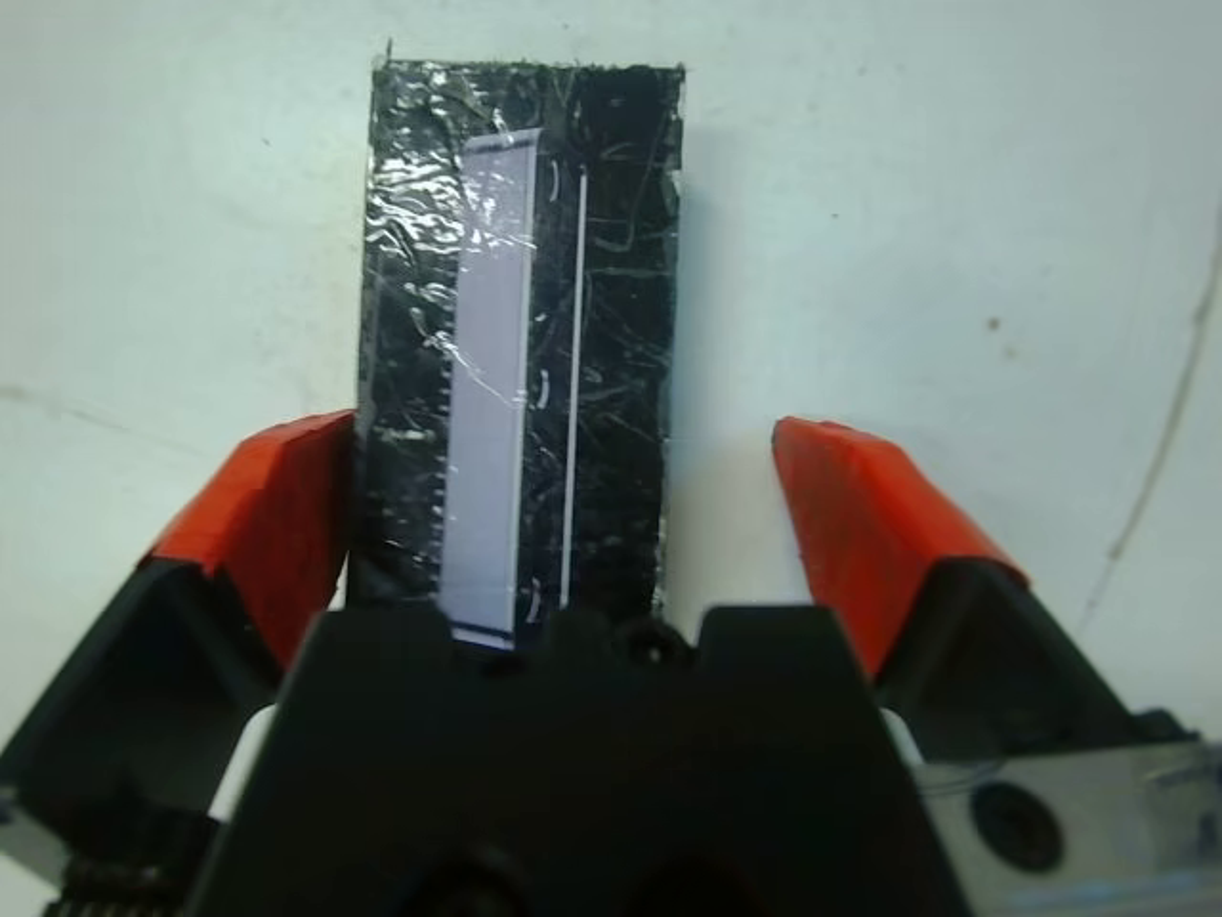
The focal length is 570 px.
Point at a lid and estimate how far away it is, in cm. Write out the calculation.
Position in the image: (520, 363)
Edge pixels: (362, 346), (669, 361)
Apparent size = sqrt((669 - 362)^2 + (361 - 346)^2) = 307 px
Physical size: about 5.7 cm
Distance from the camera = focal length * physical size / apparent size = 570 * 5.7 / 307 = 10.6 cm
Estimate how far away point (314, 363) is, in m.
0.140
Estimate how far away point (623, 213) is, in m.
0.104
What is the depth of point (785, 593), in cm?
13.6
